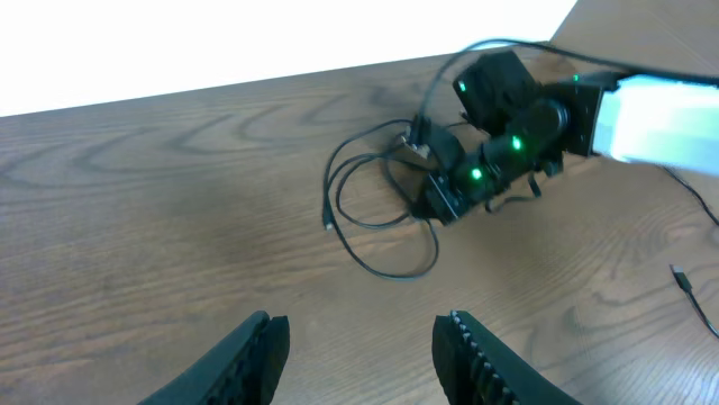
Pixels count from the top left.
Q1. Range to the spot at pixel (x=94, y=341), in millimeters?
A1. 371 millimeters

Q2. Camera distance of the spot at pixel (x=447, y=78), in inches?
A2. 28.9 inches

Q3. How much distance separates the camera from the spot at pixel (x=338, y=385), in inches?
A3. 15.8 inches

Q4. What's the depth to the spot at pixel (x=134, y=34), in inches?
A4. 18.4 inches

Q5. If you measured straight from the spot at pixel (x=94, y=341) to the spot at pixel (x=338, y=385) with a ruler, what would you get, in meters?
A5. 0.257 meters

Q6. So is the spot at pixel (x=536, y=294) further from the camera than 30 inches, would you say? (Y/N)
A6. N

